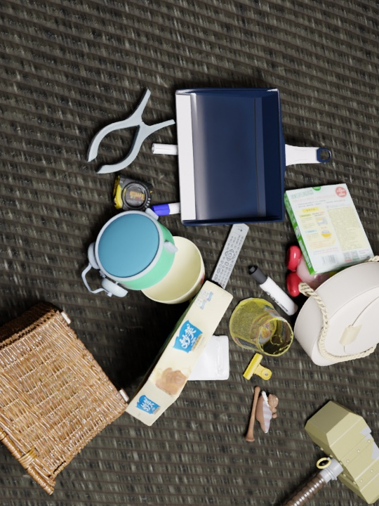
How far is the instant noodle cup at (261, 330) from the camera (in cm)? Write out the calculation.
Edge pixels: (228, 327), (291, 328)
Actual size across the line of sight ≈ 11.5 cm
Apparent size = √((291 - 228)² + (328 - 327)²) = 63 px
Focal length ≈ 640 px
Depth = focal length · actual size / apparent size = 640 · 11.5 / 63 = 116.8 cm
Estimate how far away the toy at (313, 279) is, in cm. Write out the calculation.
Edge pixels: (295, 244), (295, 297)
Actual size across the line of sight ≈ 10.0 cm
Apparent size = 297 - 244 = 53 px
Depth = focal length · actual size / apparent size = 640 · 10.0 / 53 = 120.8 cm
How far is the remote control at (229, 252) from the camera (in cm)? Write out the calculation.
Edge pixels: (242, 223), (218, 284)
Actual size across the line of sight ≈ 12.0 cm
Apparent size = √((242 - 218)² + (284 - 223)²) = 66 px
Depth = focal length · actual size / apparent size = 640 · 12.0 / 66 = 116.4 cm
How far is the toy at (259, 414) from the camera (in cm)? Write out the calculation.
Edge pixels: (258, 386), (247, 441)
Actual size across the line of sight ≈ 10.8 cm
Apparent size = √((258 - 247)² + (441 - 386)²) = 56 px
Depth = focal length · actual size / apparent size = 640 · 10.8 / 56 = 123.4 cm
